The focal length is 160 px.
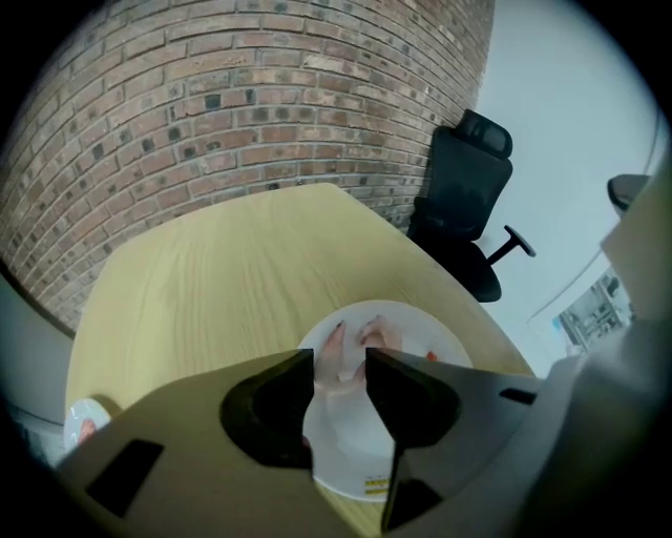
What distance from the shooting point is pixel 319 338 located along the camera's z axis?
0.119 metres

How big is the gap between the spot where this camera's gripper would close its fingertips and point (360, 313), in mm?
33

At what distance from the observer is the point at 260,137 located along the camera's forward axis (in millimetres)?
361

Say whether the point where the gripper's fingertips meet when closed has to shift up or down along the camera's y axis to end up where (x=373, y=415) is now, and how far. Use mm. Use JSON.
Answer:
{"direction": "down", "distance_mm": 52}

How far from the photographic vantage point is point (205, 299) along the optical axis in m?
0.142

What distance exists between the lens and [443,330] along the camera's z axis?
0.127 metres

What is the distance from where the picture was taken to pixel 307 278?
17.3 cm

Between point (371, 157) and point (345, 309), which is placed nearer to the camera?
point (345, 309)

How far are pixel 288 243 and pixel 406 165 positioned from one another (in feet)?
2.632

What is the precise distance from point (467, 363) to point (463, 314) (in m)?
0.064

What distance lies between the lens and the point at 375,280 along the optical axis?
17.9cm

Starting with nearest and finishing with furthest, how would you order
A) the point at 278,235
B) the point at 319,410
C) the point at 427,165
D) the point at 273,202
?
1. the point at 319,410
2. the point at 278,235
3. the point at 273,202
4. the point at 427,165

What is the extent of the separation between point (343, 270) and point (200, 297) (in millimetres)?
169

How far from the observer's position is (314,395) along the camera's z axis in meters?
0.094

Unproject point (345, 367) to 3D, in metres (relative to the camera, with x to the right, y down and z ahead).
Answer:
(0.006, 0.074, 0.110)

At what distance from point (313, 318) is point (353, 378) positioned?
6.2cm

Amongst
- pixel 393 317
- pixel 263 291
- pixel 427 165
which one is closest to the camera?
pixel 393 317

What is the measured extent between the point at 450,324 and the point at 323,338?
134 mm

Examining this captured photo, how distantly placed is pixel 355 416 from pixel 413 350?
71 millimetres

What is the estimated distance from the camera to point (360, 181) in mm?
642

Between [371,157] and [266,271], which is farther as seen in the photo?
[371,157]

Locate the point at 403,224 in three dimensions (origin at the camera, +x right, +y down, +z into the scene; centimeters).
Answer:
(45.8, -32.2, 103.6)

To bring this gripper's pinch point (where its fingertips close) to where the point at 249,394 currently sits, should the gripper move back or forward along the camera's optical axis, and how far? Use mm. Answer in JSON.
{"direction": "back", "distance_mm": 67}

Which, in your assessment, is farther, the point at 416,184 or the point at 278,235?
the point at 416,184

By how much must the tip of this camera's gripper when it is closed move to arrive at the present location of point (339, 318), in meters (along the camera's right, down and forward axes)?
(-0.007, -0.012, 0.022)

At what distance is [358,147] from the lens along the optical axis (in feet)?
1.716

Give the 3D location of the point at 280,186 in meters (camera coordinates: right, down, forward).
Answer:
(-0.202, -0.298, 0.506)
